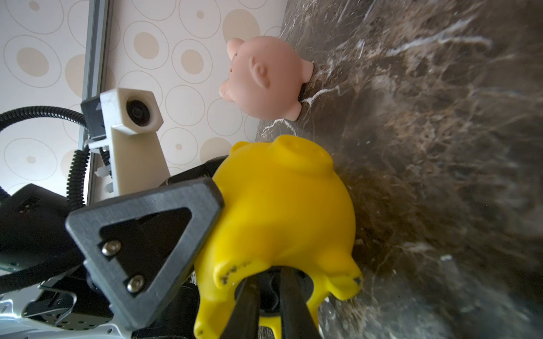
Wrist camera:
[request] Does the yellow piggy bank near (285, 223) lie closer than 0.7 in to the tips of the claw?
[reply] Nope
